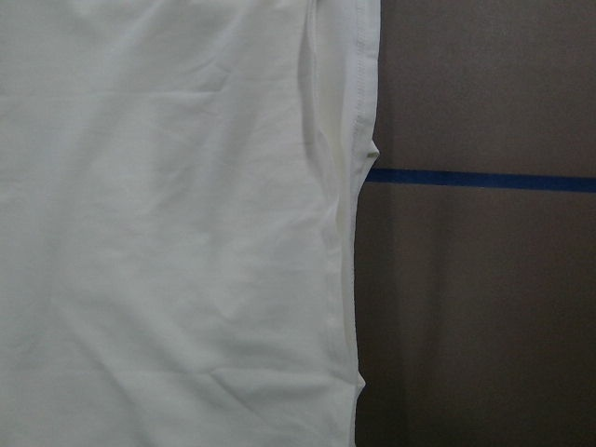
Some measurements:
Q: What is the distance between the camera and pixel (200,178)?
A: I'd estimate 33 centimeters.
Q: how far between pixel (38,233) and pixel (200,178)
A: Looks like 14 centimeters.
Q: Range to pixel (312,111)?
A: It's roughly 32 centimeters from the lens.
Q: So how far is pixel (423,233) from pixel (312,111)?
A: Looks like 12 centimeters.
